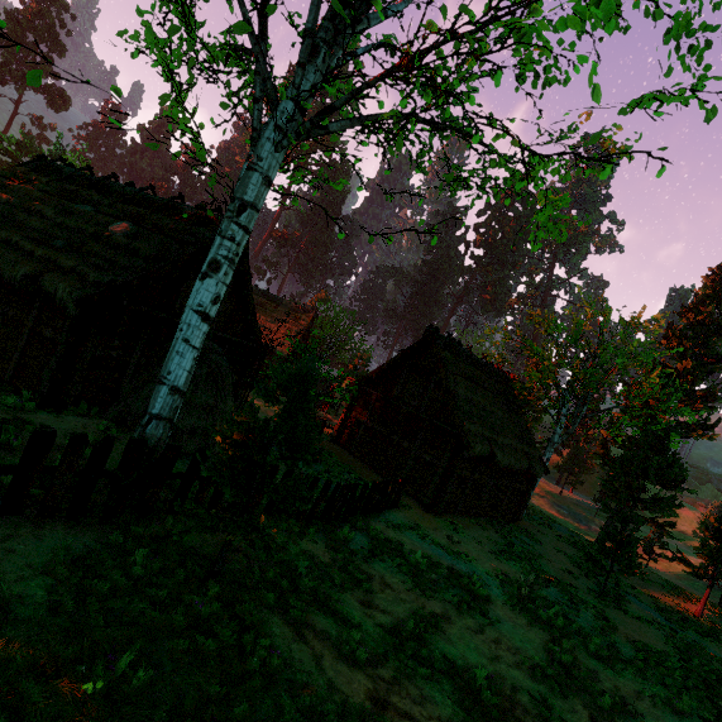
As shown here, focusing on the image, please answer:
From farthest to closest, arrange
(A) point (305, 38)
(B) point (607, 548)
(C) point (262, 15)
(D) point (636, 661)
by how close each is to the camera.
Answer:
(B) point (607, 548), (D) point (636, 661), (C) point (262, 15), (A) point (305, 38)

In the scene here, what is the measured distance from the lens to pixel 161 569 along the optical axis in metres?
5.70

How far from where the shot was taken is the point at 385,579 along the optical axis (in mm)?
9896

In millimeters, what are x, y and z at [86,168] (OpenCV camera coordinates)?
(-12186, -8515, 18355)

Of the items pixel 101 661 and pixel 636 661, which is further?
pixel 636 661

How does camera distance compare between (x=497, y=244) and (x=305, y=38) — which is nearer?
(x=305, y=38)

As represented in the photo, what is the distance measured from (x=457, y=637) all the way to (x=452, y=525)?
27.8 feet

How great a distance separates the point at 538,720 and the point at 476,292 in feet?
246

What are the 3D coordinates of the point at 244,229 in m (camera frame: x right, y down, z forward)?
(-2.15, -2.43, 7.62)

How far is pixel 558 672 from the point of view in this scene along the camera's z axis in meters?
8.88

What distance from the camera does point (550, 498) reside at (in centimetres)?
4371

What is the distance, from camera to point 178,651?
14.7 feet

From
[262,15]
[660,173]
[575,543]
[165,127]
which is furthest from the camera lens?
[165,127]

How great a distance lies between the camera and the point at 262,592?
6.25m

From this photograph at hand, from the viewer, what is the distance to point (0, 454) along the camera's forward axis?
276 inches

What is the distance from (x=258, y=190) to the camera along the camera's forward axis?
7617 mm

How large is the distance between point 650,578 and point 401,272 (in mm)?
59233

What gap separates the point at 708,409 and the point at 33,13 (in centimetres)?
8846

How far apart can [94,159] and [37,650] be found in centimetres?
8348

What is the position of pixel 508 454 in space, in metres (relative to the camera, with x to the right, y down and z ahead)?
(7.36, 4.67, 19.89)

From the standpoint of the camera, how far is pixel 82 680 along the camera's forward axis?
3671 mm

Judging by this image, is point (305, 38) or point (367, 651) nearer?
point (367, 651)

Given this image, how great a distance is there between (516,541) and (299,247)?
59492mm
